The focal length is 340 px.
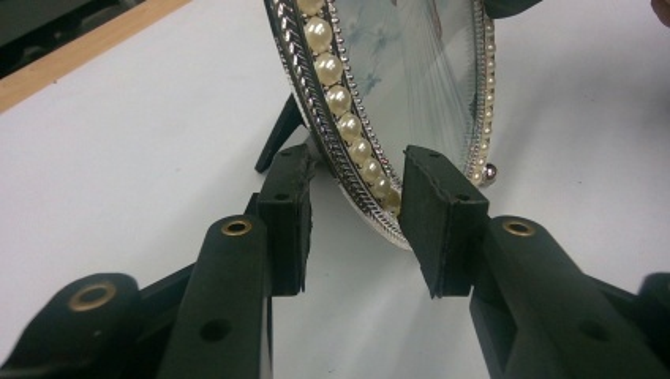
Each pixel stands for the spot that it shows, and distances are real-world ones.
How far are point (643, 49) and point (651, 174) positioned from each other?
13.2 cm

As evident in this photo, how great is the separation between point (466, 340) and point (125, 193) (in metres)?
0.20

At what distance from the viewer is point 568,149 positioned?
0.20 m

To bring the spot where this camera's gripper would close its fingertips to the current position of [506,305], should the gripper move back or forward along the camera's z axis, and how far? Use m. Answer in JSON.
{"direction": "back", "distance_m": 0.040}

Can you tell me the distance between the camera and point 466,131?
165mm

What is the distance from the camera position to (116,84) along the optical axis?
0.28 m

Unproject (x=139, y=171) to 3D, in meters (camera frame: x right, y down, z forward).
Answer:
(-0.122, -0.012, 0.213)

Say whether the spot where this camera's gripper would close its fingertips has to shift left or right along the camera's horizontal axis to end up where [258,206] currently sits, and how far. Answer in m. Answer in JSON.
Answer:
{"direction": "left", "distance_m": 0.023}

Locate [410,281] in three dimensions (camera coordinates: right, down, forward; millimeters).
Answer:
(35, 43, 158)

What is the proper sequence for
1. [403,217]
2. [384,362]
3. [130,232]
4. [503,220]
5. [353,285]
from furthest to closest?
[130,232], [353,285], [384,362], [403,217], [503,220]

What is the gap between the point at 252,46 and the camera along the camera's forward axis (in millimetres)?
296

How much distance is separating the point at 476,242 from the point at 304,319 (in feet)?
0.31

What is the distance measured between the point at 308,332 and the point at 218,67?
0.739ft

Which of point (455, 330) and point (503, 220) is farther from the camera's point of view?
point (455, 330)

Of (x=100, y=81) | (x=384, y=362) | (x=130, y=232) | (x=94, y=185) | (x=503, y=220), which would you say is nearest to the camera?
(x=503, y=220)

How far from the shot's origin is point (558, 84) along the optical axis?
0.24 m

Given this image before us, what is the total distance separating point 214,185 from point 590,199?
0.21m

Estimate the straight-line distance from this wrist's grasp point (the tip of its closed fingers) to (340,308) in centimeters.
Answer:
7.4

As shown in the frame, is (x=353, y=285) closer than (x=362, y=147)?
No

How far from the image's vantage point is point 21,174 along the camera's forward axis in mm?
219

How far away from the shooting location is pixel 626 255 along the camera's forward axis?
158 mm

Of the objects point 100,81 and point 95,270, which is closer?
point 95,270

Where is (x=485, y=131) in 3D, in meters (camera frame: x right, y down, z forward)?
(0.075, -0.029, 0.170)

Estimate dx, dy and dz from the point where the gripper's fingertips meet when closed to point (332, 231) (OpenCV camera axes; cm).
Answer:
(-0.6, 2.6, 7.0)

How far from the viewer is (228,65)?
0.919 feet

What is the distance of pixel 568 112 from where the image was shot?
0.717 ft

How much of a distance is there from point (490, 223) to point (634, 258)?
132 mm
